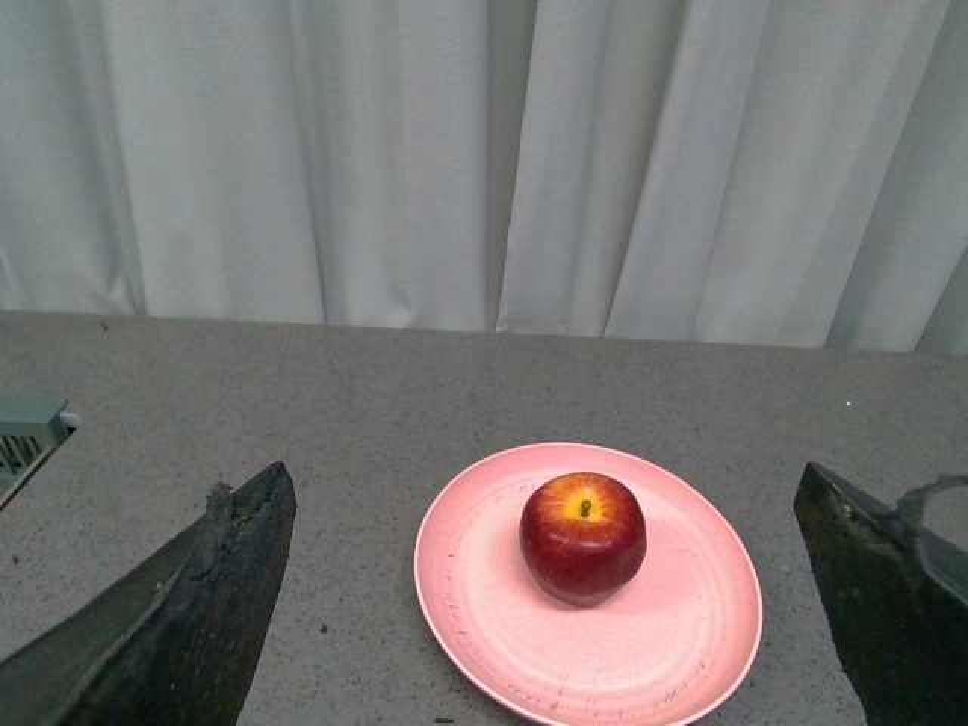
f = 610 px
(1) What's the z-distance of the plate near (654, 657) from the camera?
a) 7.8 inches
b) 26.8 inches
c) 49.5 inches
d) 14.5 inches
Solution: d) 14.5 inches
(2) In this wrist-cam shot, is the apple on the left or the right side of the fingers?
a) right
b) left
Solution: a) right
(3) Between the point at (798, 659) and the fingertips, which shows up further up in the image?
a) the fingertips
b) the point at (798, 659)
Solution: a) the fingertips
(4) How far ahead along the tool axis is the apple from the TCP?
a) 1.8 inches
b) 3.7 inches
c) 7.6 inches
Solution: c) 7.6 inches
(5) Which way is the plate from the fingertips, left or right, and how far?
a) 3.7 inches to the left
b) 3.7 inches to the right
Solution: b) 3.7 inches to the right
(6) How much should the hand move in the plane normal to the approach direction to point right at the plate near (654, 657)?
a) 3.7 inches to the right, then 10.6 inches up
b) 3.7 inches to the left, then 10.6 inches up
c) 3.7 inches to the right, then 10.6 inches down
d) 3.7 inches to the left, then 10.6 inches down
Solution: c) 3.7 inches to the right, then 10.6 inches down
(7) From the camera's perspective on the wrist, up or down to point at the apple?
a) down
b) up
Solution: a) down
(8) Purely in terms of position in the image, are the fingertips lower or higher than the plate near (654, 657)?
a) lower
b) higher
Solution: b) higher
